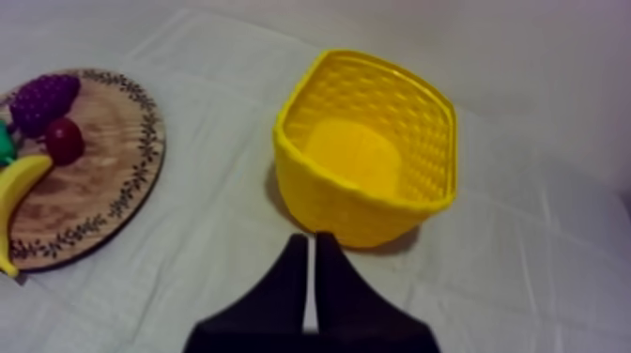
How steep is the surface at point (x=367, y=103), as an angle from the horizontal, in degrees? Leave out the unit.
82
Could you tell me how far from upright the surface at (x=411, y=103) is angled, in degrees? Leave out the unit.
9
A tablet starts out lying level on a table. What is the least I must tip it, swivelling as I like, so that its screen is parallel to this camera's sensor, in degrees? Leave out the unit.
40
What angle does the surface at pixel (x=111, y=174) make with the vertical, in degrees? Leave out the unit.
77
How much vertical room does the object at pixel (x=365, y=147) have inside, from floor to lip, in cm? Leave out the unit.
10.5
